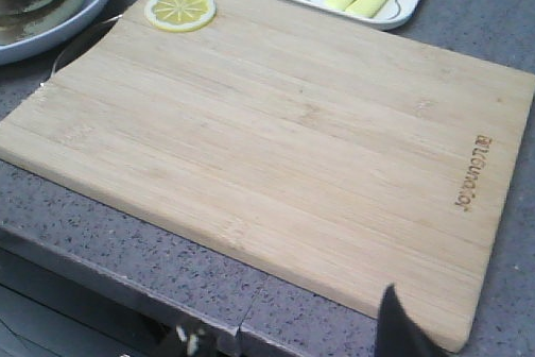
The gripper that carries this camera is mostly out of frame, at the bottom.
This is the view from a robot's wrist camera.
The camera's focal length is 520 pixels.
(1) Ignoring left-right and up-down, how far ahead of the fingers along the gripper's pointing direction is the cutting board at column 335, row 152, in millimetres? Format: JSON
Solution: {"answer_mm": 243}
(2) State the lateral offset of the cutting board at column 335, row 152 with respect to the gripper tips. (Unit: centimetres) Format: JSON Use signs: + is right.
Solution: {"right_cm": 3.1}
